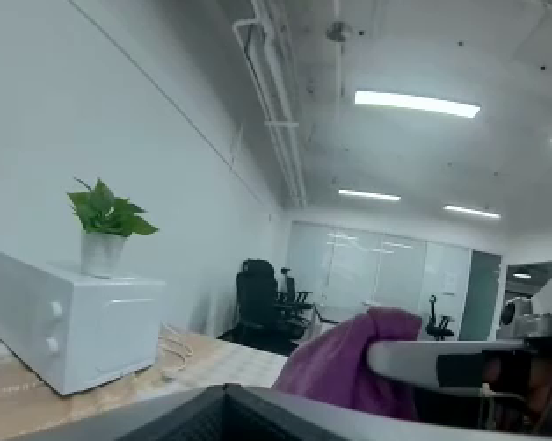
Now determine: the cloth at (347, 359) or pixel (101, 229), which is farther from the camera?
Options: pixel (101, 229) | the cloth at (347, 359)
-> pixel (101, 229)
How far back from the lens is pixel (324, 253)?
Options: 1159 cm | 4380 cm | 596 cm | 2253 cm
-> 596 cm
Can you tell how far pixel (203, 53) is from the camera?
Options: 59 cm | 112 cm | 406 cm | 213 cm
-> 213 cm
